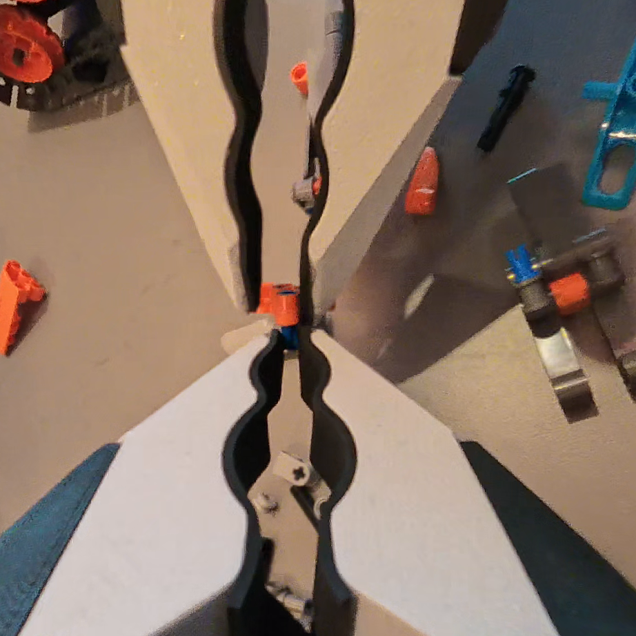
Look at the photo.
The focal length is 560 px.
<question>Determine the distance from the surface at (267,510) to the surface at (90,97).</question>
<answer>22.2 centimetres</answer>
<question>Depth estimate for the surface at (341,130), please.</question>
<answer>11.5 centimetres</answer>
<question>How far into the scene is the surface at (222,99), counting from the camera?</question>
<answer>11.6 centimetres</answer>
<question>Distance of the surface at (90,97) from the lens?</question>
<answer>28.4 centimetres</answer>
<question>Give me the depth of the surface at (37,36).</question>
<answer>26.9 centimetres</answer>
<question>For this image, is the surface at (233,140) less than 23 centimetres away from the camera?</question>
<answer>yep</answer>
